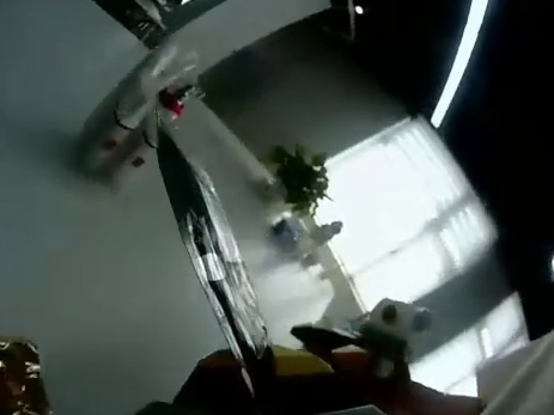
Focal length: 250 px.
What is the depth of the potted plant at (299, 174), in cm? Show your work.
True span ≈ 34.7 cm
Opposite edges: (296, 145), (303, 214)
Span in the image = √((303 - 296)² + (214 - 145)²) = 69 px
Depth = focal length · true span / span in the image = 250 · 34.7 / 69 = 125.7 cm
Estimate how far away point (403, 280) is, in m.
2.128
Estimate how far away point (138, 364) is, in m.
0.188
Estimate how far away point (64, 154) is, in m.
0.212
